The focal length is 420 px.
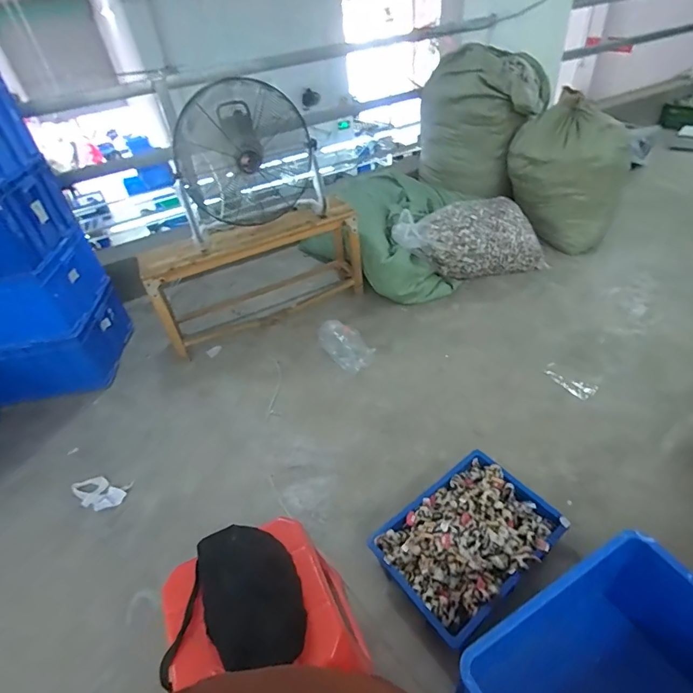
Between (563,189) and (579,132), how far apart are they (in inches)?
10.62

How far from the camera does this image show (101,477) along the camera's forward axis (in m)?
1.55

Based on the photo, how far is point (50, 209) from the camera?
5.562ft

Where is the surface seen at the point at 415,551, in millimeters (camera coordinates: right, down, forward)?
(182, 542, 1115)

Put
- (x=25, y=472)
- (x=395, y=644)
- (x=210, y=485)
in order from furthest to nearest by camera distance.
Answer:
(x=25, y=472), (x=210, y=485), (x=395, y=644)

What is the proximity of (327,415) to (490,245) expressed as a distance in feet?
3.82

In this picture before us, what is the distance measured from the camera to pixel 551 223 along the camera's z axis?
2.36 m

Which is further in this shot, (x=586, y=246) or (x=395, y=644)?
(x=586, y=246)

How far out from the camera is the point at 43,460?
162.4cm

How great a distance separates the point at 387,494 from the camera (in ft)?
4.46

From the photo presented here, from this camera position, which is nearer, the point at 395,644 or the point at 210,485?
the point at 395,644

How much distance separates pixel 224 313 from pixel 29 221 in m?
0.88

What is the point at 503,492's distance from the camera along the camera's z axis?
1.19 m

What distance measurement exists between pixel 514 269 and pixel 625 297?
1.692 ft

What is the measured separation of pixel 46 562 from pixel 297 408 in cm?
94.3

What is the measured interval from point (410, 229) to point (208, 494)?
1396 millimetres

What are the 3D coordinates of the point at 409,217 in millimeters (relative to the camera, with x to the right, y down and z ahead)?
(295, -602, 1960)

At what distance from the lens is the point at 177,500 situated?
1417mm

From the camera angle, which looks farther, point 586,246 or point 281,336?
point 586,246

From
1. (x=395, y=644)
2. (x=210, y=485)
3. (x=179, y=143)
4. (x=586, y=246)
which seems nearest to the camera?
(x=395, y=644)

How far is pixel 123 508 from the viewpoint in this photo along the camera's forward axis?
4.719ft

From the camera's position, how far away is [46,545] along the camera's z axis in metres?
1.39

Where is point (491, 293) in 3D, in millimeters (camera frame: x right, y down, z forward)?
(757, -277, 2191)
